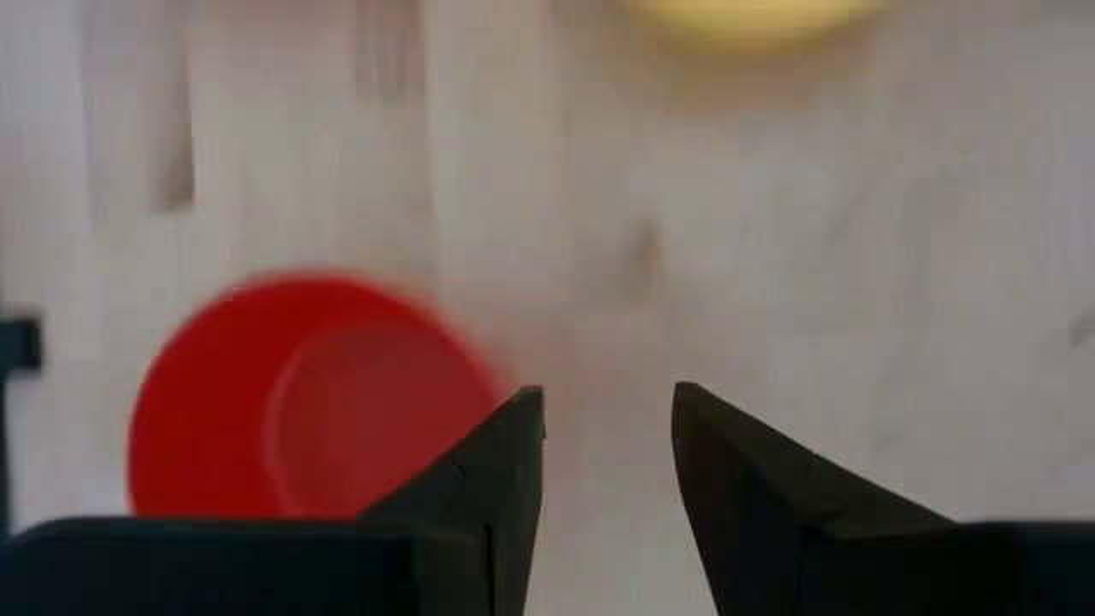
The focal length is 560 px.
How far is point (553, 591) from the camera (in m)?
0.19
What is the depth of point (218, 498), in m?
0.18
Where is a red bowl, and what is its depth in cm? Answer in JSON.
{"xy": [313, 390], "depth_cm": 19.9}
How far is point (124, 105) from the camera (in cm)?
21.2
